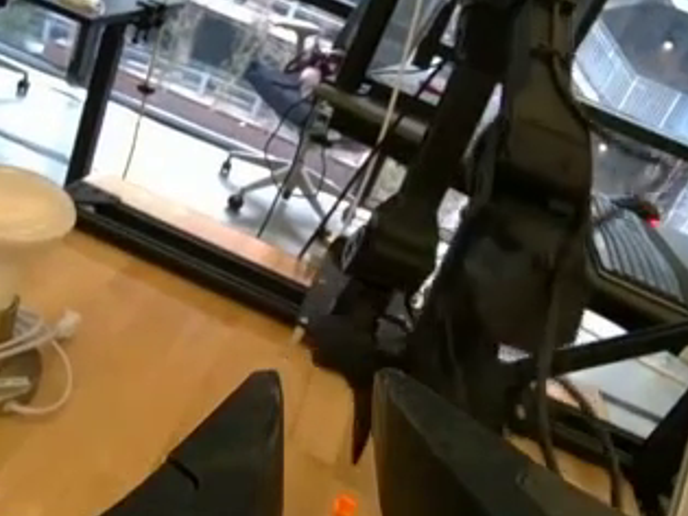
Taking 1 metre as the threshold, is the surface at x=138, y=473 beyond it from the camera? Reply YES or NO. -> NO
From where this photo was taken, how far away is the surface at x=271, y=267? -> ~0.914 metres
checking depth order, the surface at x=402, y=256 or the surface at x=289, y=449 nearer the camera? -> the surface at x=289, y=449
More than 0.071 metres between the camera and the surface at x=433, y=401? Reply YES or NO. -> YES
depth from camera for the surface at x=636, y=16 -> ~3.417 metres
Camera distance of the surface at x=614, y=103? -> ~3.579 metres
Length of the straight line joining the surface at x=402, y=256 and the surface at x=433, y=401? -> ~0.660 metres
